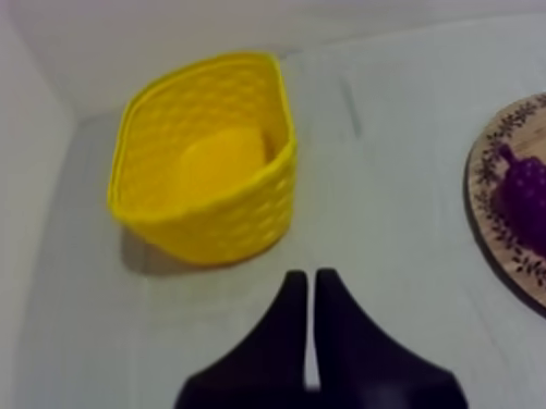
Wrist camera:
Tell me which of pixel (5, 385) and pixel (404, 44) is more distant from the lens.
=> Pixel (404, 44)
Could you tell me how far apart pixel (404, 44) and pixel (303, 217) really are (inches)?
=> ~13.6 inches
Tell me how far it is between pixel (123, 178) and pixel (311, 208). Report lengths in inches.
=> ~8.1 inches
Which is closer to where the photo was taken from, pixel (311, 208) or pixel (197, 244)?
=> Pixel (197, 244)
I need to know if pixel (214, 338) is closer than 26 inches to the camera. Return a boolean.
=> True
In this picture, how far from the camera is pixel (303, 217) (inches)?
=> ~18.1 inches
